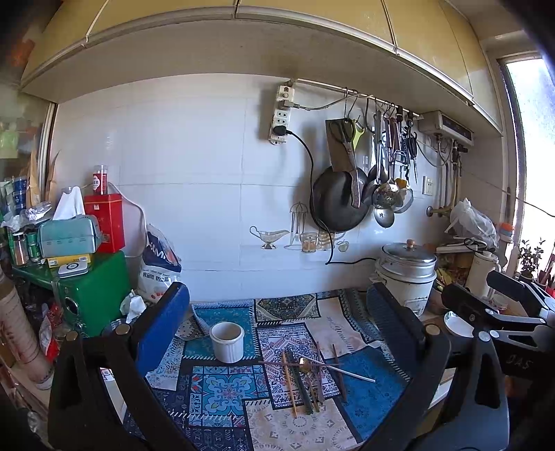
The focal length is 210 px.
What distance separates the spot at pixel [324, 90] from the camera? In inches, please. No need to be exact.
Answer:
Somewhere near 25 inches.
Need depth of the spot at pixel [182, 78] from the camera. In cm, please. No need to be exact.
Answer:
Depth: 54 centimetres.
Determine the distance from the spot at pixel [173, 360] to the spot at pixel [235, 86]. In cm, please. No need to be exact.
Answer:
About 86 centimetres apart.
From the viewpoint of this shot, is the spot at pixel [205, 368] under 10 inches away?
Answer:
No
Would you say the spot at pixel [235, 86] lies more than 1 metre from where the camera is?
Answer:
No
